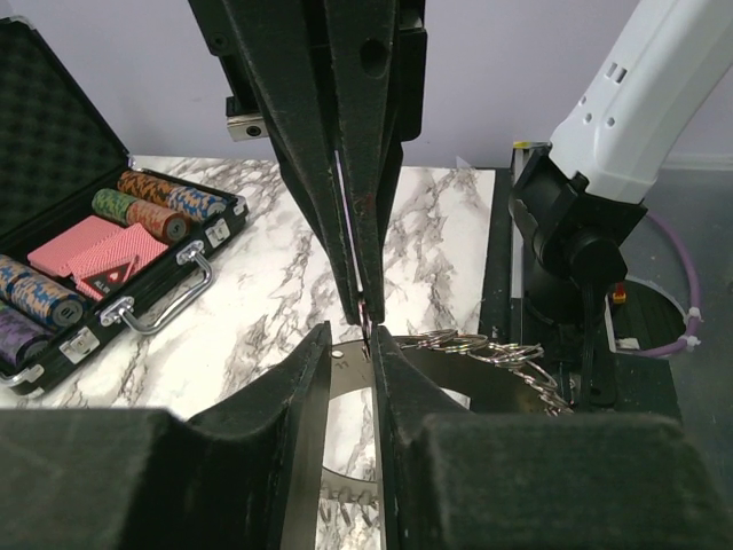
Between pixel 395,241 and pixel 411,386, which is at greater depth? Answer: Pixel 395,241.
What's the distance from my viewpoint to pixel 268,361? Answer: Roughly 409 mm.
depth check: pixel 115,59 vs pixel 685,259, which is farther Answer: Pixel 115,59.
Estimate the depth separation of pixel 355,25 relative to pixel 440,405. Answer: Roughly 34 mm.
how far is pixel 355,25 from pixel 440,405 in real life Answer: Roughly 98 mm.
